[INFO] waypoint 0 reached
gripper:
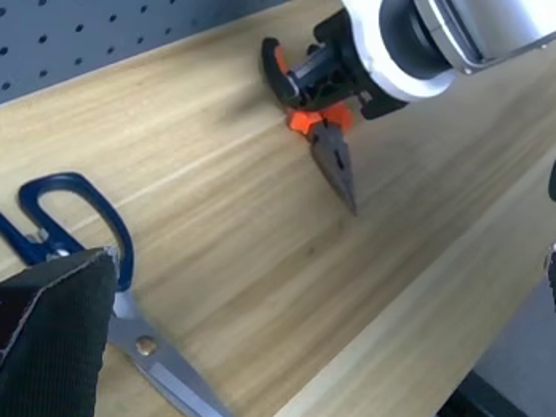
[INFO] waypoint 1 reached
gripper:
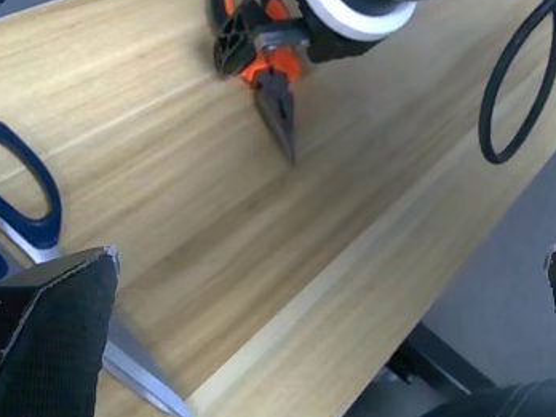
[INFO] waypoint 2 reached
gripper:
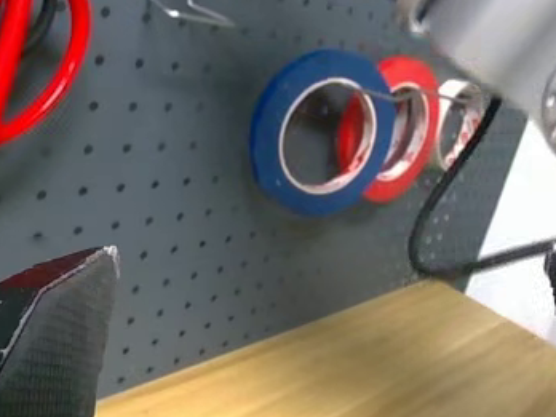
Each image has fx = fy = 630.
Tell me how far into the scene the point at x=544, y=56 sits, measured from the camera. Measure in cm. 23.8 cm
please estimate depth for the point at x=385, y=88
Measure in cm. 43.9 cm
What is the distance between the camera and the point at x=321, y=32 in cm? 43.1 cm
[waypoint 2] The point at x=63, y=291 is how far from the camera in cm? 8.2 cm
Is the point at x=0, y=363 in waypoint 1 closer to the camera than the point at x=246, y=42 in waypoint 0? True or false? true
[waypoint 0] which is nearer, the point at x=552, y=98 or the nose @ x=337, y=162 the nose @ x=337, y=162
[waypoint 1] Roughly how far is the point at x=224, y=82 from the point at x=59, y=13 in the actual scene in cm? 10.8 cm
